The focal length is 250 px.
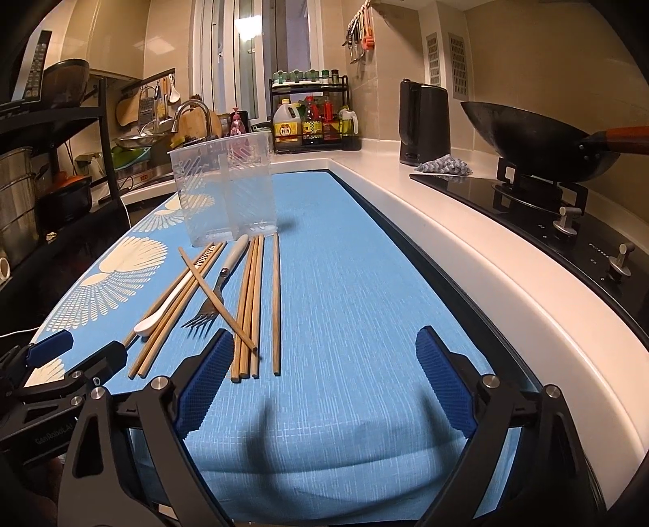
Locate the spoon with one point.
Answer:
[162, 308]

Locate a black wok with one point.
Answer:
[536, 138]

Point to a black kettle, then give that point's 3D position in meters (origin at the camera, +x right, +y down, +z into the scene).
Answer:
(422,122), at (0.255, -0.372, 0.534)

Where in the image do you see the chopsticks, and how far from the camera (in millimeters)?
(250, 308), 214 millimeters

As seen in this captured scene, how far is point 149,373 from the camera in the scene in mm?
146

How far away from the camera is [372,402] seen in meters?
0.135

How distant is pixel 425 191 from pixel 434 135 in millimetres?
324

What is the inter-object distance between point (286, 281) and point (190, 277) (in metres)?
0.120

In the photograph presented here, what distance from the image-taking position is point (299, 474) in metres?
0.099

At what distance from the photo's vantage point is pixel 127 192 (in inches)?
30.20

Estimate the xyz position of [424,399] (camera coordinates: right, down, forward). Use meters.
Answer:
(0.063, 0.085, 0.131)

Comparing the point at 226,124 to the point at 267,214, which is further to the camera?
the point at 226,124

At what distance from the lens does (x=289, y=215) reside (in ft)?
1.413

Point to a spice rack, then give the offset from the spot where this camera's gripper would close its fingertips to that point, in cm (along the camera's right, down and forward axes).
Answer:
(312, 118), offset (-5.7, -74.6, 92.2)

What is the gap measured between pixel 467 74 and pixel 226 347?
109.6 cm

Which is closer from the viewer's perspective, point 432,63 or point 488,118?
point 488,118

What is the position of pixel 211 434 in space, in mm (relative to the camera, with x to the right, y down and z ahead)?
(-68, 102, 113)

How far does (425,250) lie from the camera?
0.259 meters

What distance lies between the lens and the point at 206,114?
945mm

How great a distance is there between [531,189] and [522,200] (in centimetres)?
5.3

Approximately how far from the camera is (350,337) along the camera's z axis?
0.185 m

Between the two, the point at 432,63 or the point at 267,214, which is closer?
the point at 267,214
